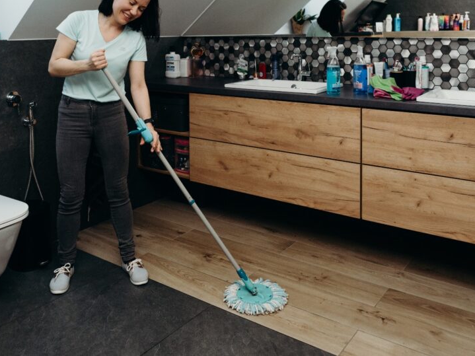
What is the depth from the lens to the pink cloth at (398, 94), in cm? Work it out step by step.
Edge pixels: (373, 91), (423, 93)
Physical span across the view ~ 23.4 cm
Apparent span = sqrt((423 - 373)**2 + (93 - 91)**2) = 50 px
Focal length ~ 530 px
Distance from the camera = focal length * physical span / apparent span = 530 * 23.4 / 50 = 248.0 cm
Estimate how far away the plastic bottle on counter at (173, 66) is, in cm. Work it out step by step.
Edge pixels: (172, 51), (172, 78)
Physical span across the view ~ 17.7 cm
Apparent span = 78 - 51 = 27 px
Distance from the camera = focal length * physical span / apparent span = 530 * 17.7 / 27 = 347.4 cm
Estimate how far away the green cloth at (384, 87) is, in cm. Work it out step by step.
Edge pixels: (370, 80), (402, 95)
Physical span across the view ~ 17.4 cm
Apparent span = sqrt((402 - 370)**2 + (95 - 80)**2) = 35 px
Distance from the camera = focal length * physical span / apparent span = 530 * 17.4 / 35 = 263.5 cm
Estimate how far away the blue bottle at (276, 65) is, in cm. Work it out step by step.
Edge pixels: (275, 52), (275, 79)
Physical span across the view ~ 16.6 cm
Apparent span = 79 - 52 = 27 px
Distance from the camera = focal length * physical span / apparent span = 530 * 16.6 / 27 = 325.9 cm
